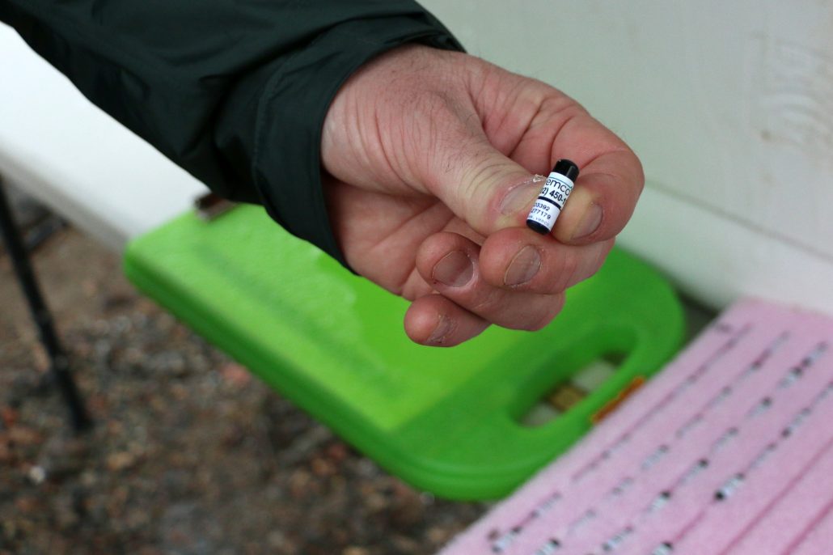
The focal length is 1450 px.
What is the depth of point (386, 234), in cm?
61.2
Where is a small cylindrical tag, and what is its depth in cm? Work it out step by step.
Position in the image: (552, 197)
Endpoints: (534, 230), (571, 162)
Size in pixels = √((571 − 534)² + (230 − 162)²) = 77 px
Physical size ≈ 2.6 cm
Distance from the camera = focal length × physical size / size in pixels = 1450 × 2.6 / 77 = 49.0 cm
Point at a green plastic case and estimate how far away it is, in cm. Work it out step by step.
Position in the image: (395, 372)
Endpoints: (129, 277), (616, 397)
Size in pixels = √((616 − 129)² + (397 − 277)²) = 502 px
Physical size ≈ 27.1 cm
Distance from the camera = focal length × physical size / size in pixels = 1450 × 27.1 / 502 = 78.3 cm
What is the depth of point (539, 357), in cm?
76.6
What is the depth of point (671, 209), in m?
0.771
